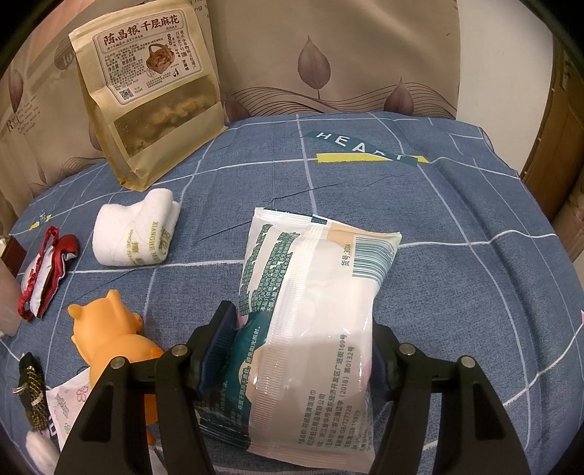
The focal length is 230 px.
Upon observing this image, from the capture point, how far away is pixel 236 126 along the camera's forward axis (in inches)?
11.88

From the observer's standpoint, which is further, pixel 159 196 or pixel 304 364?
pixel 159 196

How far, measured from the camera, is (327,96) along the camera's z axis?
30.8 centimetres

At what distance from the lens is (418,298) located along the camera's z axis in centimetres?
11.8

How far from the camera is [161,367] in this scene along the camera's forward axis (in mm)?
61

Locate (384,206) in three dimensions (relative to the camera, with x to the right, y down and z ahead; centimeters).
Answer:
(7.7, -3.4, 17.0)

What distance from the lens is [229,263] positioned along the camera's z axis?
144 mm

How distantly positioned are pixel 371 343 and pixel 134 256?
0.159 meters

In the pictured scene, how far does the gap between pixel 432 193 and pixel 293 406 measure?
20.5cm

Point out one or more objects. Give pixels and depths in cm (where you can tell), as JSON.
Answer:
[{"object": "blue checked bedsheet", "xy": [456, 219], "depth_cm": 15.6}, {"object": "wooden door", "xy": [563, 146]}]

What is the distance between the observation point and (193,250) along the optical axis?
0.153 meters

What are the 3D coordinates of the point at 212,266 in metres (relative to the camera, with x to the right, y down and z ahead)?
(-0.052, 0.012, 0.143)

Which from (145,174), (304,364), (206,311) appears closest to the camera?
(304,364)

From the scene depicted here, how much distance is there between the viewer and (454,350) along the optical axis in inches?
3.67

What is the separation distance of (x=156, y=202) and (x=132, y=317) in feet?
0.287

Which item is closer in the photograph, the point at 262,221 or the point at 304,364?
the point at 304,364

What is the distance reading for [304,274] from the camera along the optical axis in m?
0.097

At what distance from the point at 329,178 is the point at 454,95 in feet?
1.133
